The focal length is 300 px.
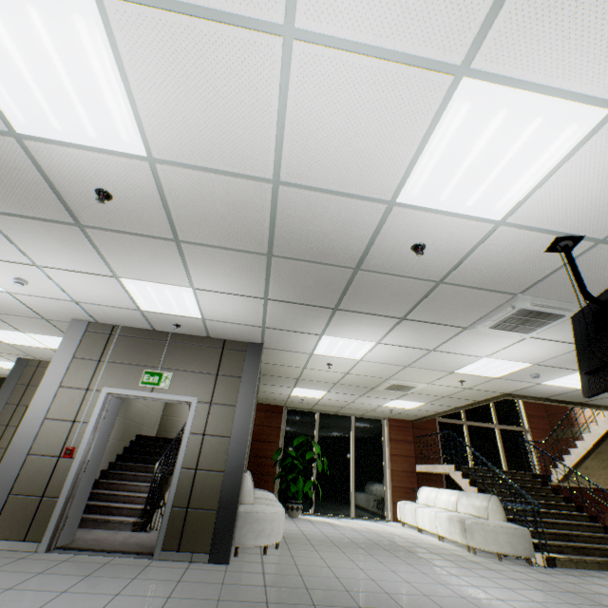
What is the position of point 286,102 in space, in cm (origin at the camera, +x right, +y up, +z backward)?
(-11, 131, -197)

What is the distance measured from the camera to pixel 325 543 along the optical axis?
19.8 feet

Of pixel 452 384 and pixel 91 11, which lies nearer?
pixel 91 11

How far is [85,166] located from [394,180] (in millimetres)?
2542

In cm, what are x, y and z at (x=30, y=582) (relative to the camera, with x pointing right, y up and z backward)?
(-279, -285, -310)

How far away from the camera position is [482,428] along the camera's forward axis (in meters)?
12.2

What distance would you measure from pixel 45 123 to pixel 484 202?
3438 millimetres

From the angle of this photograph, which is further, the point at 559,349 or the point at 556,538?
the point at 556,538

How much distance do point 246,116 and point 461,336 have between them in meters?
4.38

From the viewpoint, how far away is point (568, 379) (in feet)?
20.3

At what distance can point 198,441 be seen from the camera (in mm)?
4906

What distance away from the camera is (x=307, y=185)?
253 centimetres

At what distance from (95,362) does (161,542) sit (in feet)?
9.82

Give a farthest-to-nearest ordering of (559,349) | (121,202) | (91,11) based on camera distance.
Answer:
1. (559,349)
2. (121,202)
3. (91,11)

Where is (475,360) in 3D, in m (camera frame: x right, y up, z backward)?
(3.20, -1.06, -5.68)

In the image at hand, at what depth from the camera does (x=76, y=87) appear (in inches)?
78.2

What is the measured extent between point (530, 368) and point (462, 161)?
5.27 metres

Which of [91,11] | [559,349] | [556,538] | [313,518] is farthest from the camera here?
[313,518]

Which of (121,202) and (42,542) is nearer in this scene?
(121,202)

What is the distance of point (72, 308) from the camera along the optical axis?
16.7ft

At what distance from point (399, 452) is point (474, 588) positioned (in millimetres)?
7227

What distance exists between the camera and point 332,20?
159 cm

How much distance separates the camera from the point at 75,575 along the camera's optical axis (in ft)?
11.1
